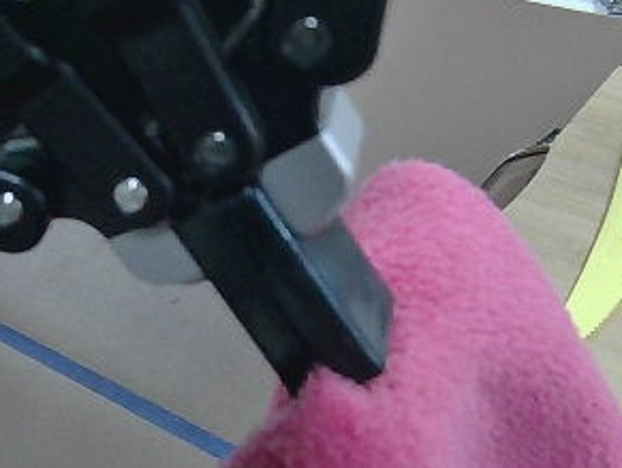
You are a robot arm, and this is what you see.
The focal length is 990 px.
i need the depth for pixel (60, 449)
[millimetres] 461 mm
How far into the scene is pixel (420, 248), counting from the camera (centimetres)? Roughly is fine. 19 cm
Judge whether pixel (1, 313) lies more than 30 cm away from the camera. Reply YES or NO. YES
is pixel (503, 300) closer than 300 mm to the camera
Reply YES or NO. YES
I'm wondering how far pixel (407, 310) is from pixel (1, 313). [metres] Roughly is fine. 0.40 m
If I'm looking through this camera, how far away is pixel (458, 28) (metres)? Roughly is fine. 0.69 m
